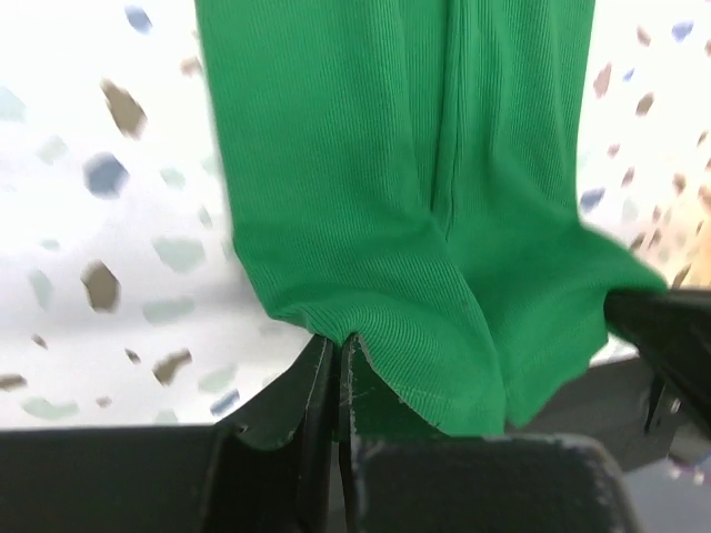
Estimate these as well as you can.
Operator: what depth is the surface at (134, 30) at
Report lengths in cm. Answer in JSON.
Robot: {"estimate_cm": 15.0}
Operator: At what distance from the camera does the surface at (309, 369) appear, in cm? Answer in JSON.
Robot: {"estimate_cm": 10.6}
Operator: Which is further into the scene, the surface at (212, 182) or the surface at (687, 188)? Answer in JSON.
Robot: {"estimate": "surface at (687, 188)"}
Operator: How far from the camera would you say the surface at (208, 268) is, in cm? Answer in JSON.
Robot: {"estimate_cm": 18.8}
